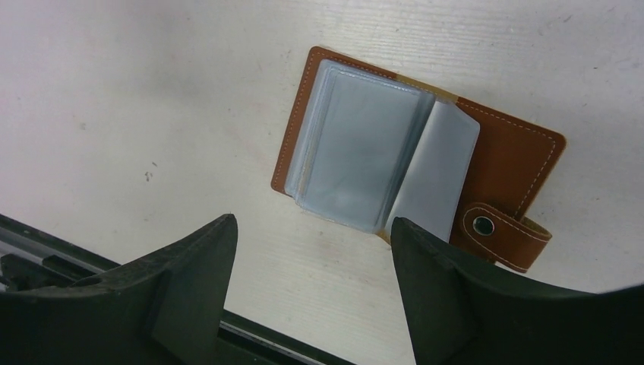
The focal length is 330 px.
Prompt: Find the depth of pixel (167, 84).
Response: 262 millimetres.

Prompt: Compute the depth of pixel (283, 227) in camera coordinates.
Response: 261 millimetres.

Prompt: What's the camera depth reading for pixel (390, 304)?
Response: 247 millimetres.

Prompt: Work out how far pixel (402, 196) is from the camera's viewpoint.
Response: 207 millimetres.

